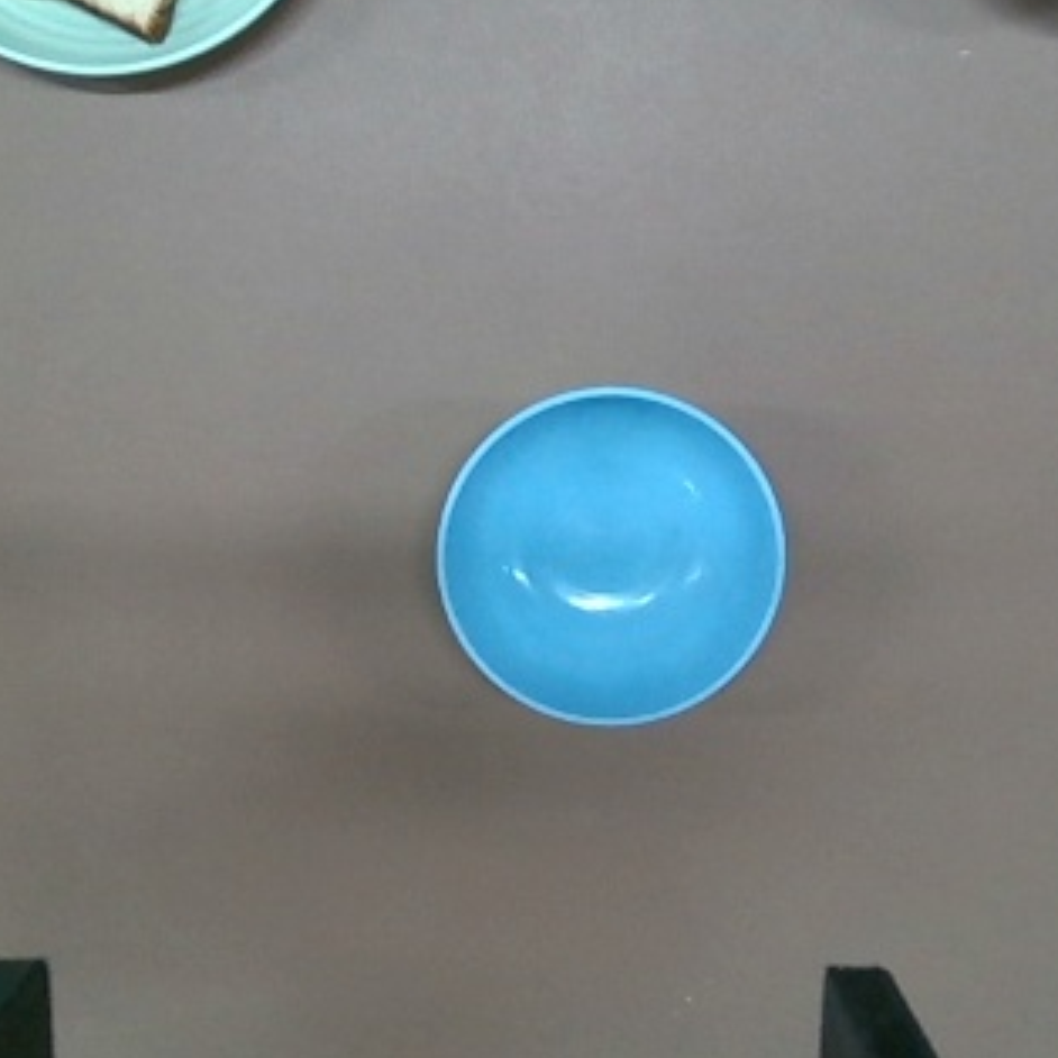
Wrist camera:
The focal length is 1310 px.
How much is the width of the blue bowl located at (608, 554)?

About 5.5 inches.

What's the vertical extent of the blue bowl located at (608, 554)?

It's 1.2 inches tall.

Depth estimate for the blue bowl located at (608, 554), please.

I'd say 21.9 inches.

